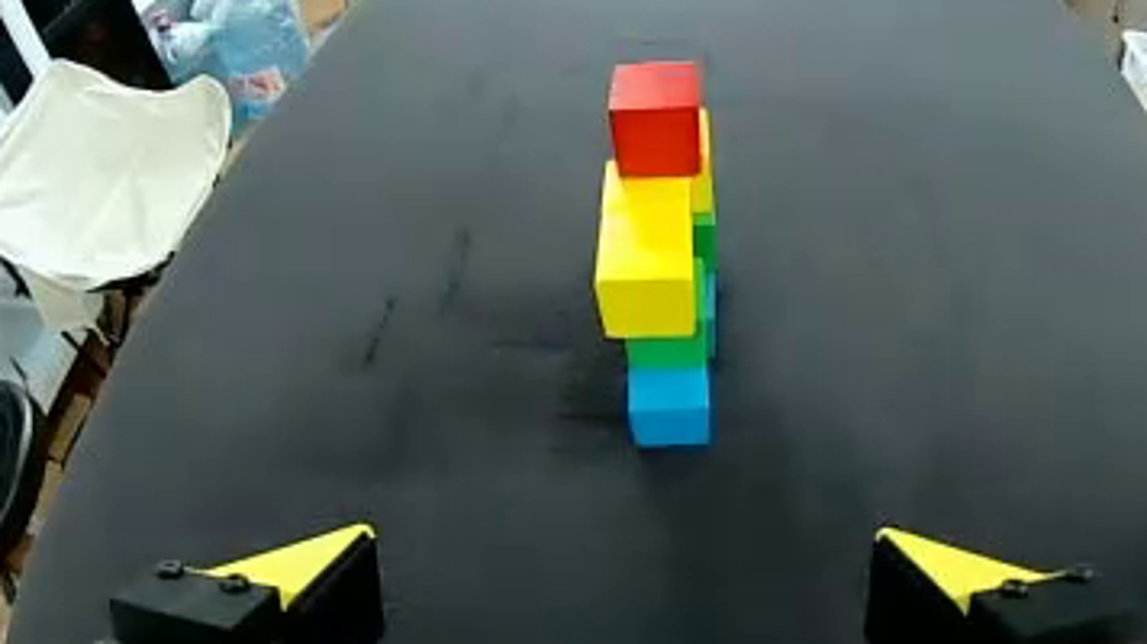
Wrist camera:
<question>Let's figure out how wide the red cube at (658,98) is.</question>
<answer>Approximately 2.9 cm.</answer>
<question>Tell me the distance between the camera and the blue cube at (665,397).</question>
<answer>Approximately 25.1 cm.</answer>
